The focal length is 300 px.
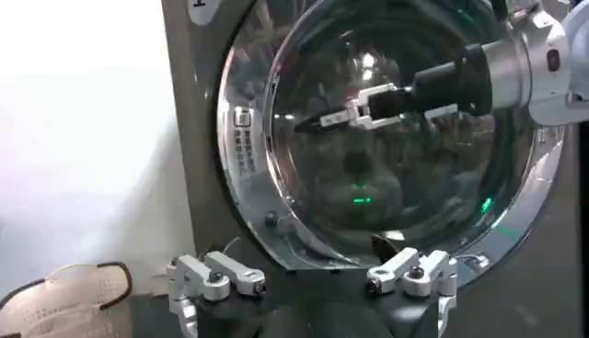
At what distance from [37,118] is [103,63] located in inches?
12.92

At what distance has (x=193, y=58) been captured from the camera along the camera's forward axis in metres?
0.45

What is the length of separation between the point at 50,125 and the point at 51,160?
5.29 inches

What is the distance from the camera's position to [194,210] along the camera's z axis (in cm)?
49.1

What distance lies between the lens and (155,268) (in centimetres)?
123.1

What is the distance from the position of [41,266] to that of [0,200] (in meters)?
0.30

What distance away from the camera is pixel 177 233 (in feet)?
4.01

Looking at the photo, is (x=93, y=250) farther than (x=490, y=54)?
Yes

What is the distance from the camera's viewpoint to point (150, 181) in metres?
1.20

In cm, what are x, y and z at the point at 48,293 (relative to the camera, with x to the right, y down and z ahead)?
(-73.6, 36.0, 89.8)

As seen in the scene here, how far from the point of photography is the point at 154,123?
1.18 meters

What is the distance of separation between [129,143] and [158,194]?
227mm

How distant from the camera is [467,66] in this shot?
281 millimetres

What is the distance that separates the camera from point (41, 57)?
1131mm

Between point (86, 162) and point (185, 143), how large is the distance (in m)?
0.95

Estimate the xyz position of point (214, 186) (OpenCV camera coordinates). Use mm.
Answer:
(-125, 22, 471)

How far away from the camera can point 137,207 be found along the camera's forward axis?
120.5 centimetres

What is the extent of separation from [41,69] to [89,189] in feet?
1.58

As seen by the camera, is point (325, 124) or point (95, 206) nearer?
point (325, 124)

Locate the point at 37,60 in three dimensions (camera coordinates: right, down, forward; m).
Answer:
(-0.967, -0.423, 1.131)

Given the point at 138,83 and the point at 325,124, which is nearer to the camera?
the point at 325,124
